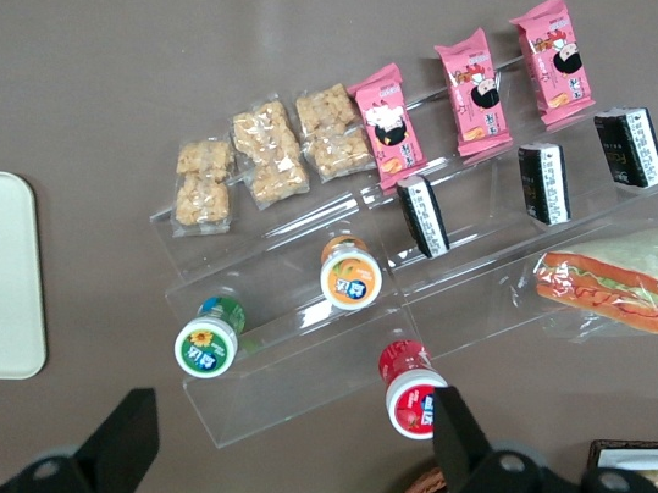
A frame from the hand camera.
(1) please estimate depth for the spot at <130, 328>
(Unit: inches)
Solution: 24 inches
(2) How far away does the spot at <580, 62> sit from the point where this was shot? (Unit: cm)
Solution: 49 centimetres
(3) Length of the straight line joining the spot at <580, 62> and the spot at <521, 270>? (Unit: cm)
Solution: 25 centimetres
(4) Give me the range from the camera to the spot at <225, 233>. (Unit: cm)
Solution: 58 centimetres
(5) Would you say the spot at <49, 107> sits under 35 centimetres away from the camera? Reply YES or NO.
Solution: NO
